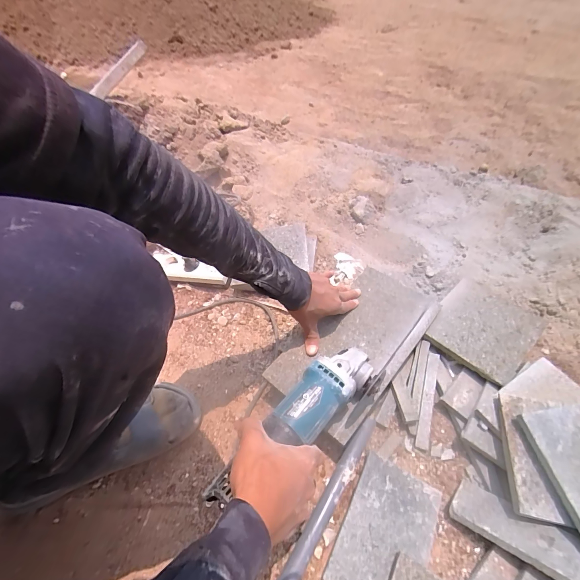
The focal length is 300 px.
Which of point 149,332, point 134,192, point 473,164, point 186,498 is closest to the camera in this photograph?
point 149,332

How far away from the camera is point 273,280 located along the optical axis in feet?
1.197

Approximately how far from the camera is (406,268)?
0.627 m

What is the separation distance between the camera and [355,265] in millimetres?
637

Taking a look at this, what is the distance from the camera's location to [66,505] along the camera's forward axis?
0.413 metres

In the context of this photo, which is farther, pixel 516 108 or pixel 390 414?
pixel 516 108

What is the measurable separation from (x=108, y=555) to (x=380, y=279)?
566 millimetres

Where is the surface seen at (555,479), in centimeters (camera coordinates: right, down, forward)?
(29.8, 21.2, 34.1)

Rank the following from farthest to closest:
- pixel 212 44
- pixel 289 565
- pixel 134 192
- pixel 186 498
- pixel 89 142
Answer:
1. pixel 212 44
2. pixel 186 498
3. pixel 289 565
4. pixel 134 192
5. pixel 89 142

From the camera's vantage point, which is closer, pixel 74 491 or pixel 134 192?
pixel 134 192

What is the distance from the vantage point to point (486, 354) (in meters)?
0.481

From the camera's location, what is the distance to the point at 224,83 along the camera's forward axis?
166.5cm

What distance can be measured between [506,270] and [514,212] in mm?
183

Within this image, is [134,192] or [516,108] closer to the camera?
[134,192]

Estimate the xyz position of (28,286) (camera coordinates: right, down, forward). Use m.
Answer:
(-0.097, -0.001, 0.114)

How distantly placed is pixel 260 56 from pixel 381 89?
0.923 meters

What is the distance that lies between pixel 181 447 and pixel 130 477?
0.246ft

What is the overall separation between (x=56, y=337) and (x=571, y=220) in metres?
0.929

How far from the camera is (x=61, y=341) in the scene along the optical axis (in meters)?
0.118

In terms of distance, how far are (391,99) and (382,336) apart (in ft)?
4.156

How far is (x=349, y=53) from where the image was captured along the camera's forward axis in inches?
70.33

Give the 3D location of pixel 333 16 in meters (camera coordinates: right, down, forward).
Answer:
(0.298, -1.868, 2.078)

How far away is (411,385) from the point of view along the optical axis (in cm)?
49.2
